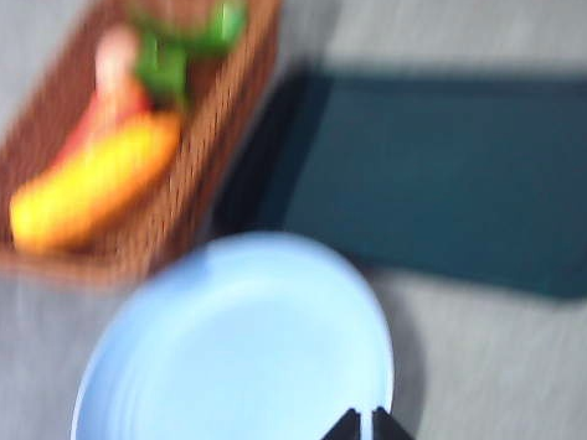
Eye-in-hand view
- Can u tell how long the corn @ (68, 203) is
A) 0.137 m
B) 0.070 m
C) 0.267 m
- A
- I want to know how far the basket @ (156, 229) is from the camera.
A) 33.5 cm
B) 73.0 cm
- A
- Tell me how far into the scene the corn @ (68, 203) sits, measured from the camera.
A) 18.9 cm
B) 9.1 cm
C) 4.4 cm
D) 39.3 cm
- D
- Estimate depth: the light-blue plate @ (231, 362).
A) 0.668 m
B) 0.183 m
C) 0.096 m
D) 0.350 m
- D
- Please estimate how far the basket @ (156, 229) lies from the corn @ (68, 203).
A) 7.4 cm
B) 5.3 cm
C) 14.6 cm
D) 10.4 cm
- D
